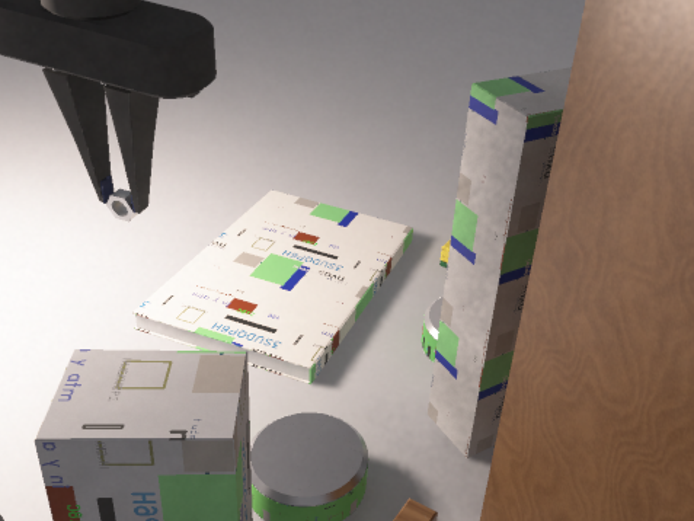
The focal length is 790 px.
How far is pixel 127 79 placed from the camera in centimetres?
47.9

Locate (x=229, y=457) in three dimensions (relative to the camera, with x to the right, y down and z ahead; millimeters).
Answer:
(-58, 100, 416)

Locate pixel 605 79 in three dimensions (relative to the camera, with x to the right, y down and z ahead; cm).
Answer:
(11.2, -7.8, 32.9)

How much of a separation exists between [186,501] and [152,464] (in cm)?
3.2

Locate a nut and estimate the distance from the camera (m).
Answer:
[121,205], 0.588 m

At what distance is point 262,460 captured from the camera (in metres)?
0.557

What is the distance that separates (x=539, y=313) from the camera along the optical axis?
1.359 feet

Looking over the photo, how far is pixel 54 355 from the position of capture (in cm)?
69.2

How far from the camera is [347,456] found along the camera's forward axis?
0.561 metres

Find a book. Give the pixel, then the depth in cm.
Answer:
[278,284], 75.5 cm

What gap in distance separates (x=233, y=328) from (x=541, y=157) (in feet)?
1.104

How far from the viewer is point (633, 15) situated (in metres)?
0.305

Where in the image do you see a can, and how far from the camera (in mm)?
[307,472], 549 mm

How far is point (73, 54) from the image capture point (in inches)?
19.13

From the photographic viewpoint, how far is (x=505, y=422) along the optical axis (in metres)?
0.473

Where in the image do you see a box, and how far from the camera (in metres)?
(152, 478), 0.423 metres
